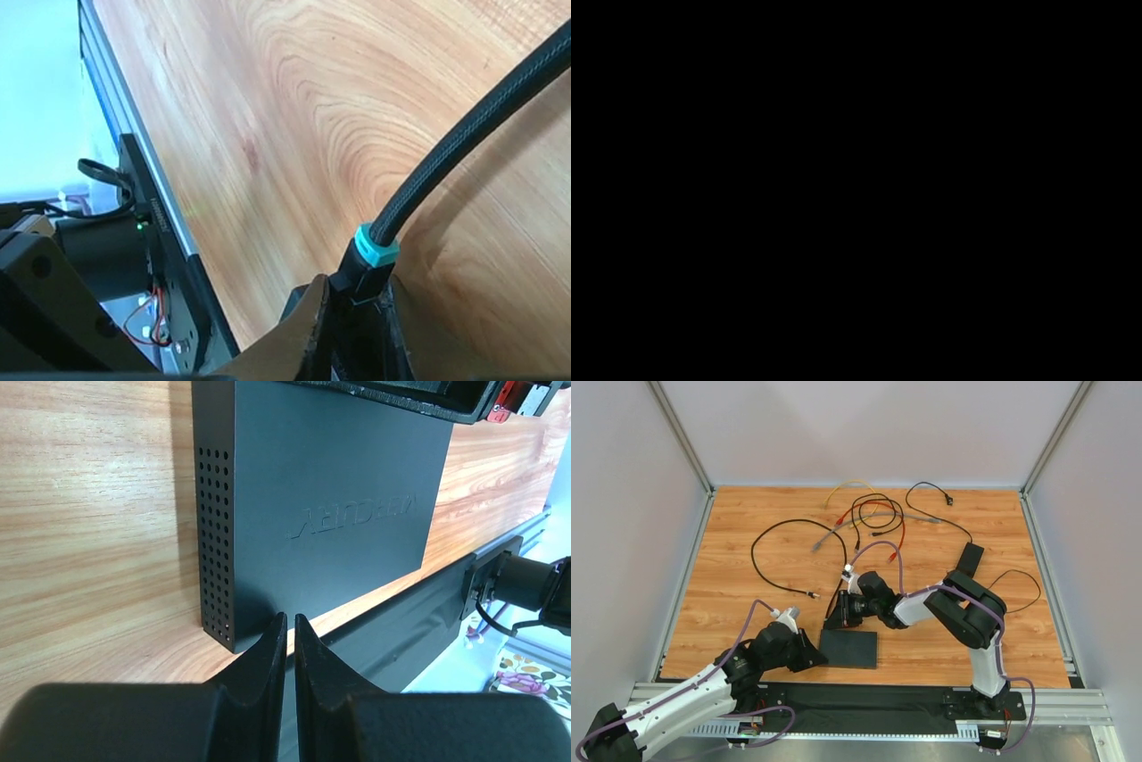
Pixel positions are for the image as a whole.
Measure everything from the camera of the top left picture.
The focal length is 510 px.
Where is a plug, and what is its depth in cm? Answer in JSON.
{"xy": [371, 259], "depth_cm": 12.8}
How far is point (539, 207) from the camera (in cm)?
10.6
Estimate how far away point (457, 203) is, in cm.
12.5
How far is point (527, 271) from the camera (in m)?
0.11
